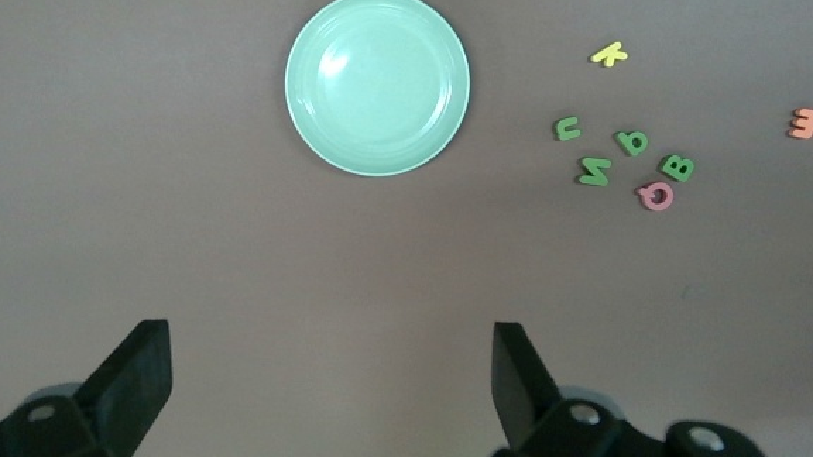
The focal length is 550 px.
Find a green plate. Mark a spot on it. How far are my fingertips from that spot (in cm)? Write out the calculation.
Where the fingertips would meet: pixel (331, 353), depth ≈ 16.4 cm
Green plate: pixel (378, 81), depth ≈ 61.3 cm
Forward = object depth − fingertip depth = 61.3 − 16.4 = 44.9 cm
Right of the fingertips ≈ 2.5 cm
Down from the fingertips ≈ -13.6 cm
Straight-line distance = √(forward² + right² + down²) = √(44.9² + 2.5² + (-13.6)²) = 47.0 cm
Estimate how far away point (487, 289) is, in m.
0.647
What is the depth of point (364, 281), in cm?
65.0
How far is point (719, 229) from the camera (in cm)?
62.8
